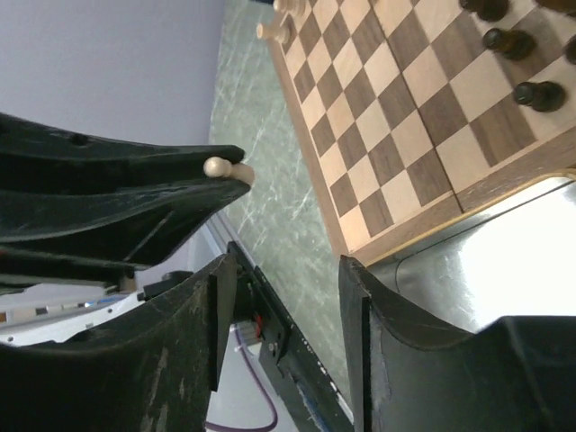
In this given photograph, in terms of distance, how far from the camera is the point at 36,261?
0.191 m

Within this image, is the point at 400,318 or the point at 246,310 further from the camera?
the point at 246,310

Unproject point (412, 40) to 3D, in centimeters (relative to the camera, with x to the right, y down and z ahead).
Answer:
(8.4, -11.8, 25.9)

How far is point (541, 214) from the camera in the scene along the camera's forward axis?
21.6cm

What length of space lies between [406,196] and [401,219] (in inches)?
0.67

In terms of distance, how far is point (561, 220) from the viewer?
8.17 inches

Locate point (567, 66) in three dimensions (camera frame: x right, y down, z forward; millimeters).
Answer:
(135, -72, 181)

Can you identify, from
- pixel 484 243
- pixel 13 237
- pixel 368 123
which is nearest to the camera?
pixel 13 237

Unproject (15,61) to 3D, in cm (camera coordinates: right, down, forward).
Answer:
(-37.0, -21.0, 53.8)

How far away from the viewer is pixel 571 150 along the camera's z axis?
7.18 inches

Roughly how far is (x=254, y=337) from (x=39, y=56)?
49.6 cm

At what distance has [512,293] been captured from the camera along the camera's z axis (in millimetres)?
236

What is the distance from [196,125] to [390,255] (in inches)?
19.73

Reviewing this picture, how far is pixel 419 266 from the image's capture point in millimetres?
298

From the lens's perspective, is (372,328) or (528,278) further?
(528,278)

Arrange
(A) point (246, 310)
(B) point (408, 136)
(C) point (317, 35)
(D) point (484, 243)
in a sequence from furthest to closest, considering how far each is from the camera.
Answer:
(A) point (246, 310) > (C) point (317, 35) > (B) point (408, 136) > (D) point (484, 243)

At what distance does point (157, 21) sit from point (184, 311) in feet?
1.986

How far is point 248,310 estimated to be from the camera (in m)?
0.547

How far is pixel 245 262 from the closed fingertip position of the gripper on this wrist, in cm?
45.2

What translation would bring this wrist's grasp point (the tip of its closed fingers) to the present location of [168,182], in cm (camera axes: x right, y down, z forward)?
(-6.3, -3.6, 5.9)

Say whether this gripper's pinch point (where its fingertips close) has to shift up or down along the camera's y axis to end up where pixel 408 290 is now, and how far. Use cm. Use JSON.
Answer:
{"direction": "down", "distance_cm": 4.2}

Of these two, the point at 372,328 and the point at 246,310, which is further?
the point at 246,310

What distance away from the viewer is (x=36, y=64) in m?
0.550

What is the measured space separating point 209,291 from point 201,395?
2.7 cm

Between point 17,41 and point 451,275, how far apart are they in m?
0.605

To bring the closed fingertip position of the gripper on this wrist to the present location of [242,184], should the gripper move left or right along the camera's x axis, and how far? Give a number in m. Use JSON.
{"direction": "left", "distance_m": 0.023}

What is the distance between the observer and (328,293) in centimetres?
41.6
